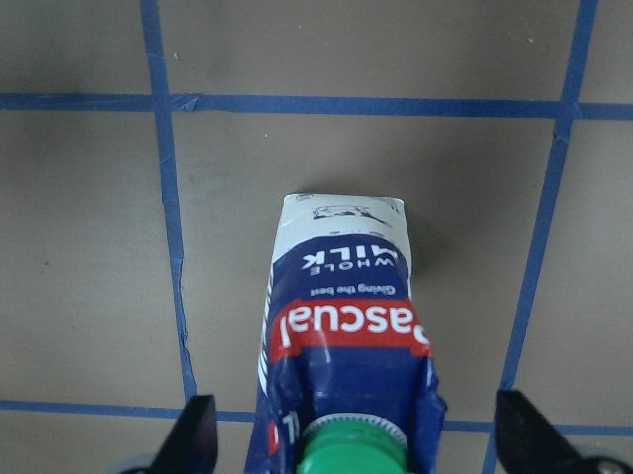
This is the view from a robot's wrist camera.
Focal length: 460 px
(1) Taking depth into account, what's the distance between the spot at (183, 236) and the spot at (440, 219), in centimeters?
Solution: 16.8 centimeters
(2) Tell me how far into the scene the milk sits, measured from the camera. Measure in centimeters.
Solution: 14.1 centimeters
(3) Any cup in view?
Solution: no
